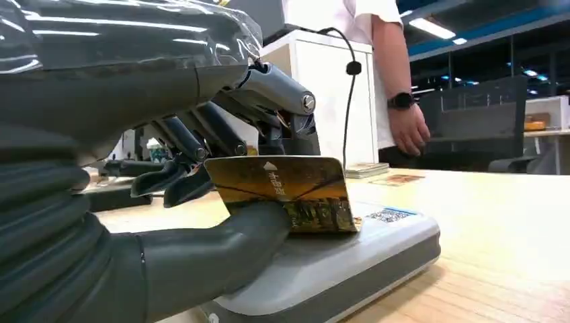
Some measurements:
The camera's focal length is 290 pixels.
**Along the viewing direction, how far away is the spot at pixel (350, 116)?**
About 0.555 metres

